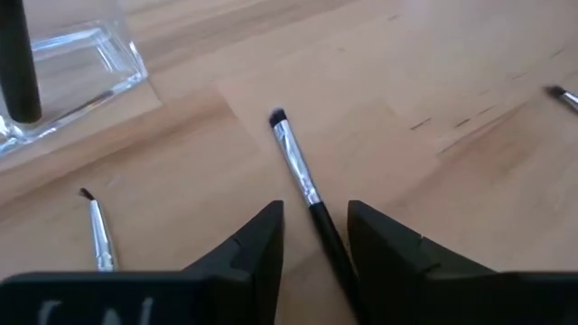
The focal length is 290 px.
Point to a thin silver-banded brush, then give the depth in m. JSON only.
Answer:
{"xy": [302, 185], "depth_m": 0.117}

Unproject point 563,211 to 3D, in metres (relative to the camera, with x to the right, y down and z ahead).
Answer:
(0.114, 0.020, 0.122)

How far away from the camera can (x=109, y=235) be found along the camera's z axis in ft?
0.340

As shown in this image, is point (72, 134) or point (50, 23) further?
point (50, 23)

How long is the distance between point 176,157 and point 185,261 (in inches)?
1.67

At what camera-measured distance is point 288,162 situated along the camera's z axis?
0.402 feet

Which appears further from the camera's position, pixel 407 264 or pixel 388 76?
pixel 388 76

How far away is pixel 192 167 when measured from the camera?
4.67 inches

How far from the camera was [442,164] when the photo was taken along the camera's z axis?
0.420ft

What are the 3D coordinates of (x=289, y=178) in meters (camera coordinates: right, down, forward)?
(-0.001, 0.005, 0.120)

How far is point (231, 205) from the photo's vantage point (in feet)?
0.368

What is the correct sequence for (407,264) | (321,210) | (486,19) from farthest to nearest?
(486,19), (321,210), (407,264)

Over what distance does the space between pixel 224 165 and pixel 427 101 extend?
10.4 cm

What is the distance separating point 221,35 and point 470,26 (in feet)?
0.490

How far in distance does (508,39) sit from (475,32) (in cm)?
2.0

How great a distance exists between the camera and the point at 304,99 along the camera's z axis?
0.459 ft

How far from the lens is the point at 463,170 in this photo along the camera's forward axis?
12.8cm

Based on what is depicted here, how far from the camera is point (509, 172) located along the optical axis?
12.9 cm
